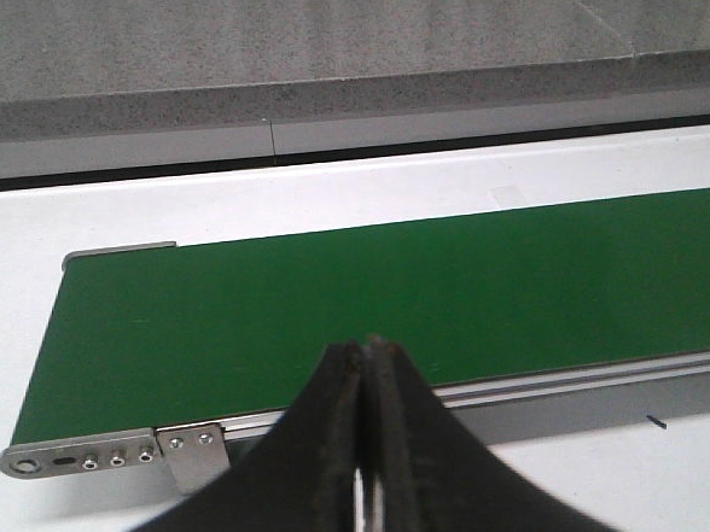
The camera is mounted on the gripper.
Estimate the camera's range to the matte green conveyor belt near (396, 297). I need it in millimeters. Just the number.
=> 396
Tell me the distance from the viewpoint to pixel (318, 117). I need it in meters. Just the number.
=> 0.600
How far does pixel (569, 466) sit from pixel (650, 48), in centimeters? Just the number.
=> 45.3
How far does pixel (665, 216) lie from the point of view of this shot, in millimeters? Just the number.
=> 447
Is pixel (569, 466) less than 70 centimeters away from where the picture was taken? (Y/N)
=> Y
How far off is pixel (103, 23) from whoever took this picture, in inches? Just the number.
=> 25.0
